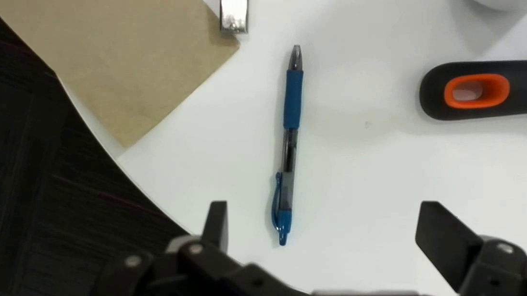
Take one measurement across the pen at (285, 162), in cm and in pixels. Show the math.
Actual size ≈ 13.9 cm
Edge pixels: (279, 241), (296, 45)
Apparent size = √((296 − 279)² + (241 − 45)²) = 197 px
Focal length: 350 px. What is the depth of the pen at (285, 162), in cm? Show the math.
Distance from the camera = focal length × actual size ÷ apparent size = 350 × 13.9 ÷ 197 = 24.7 cm
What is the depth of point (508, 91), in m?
0.225
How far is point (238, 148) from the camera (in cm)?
25.2
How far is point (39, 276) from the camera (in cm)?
105.8
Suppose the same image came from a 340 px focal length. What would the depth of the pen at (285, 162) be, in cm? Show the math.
Distance from the camera = focal length × actual size ÷ apparent size = 340 × 13.9 ÷ 197 = 24.0 cm
